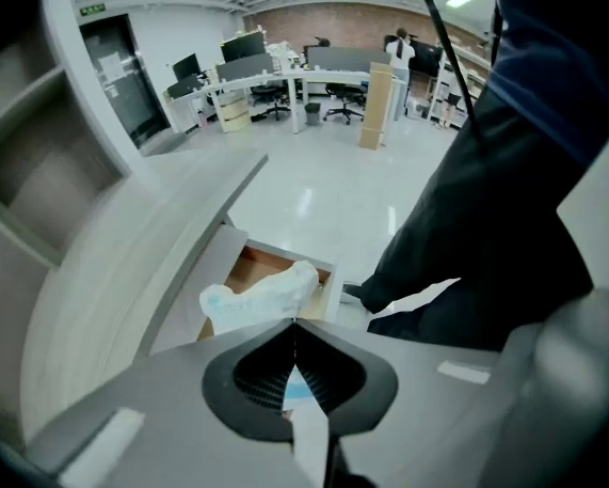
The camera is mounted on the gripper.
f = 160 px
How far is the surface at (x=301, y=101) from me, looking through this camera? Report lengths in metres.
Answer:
Somewhere near 2.683 metres.
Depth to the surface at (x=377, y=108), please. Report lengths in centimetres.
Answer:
The camera is 116.6 centimetres from the surface at (x=377, y=108).
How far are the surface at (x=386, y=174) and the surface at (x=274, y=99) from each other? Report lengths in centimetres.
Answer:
Approximately 228.8 centimetres.
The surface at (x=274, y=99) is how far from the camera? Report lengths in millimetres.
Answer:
Depth: 2082 millimetres.
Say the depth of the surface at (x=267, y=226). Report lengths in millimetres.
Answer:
Roughly 1022 millimetres.
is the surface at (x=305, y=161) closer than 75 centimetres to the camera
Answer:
No.
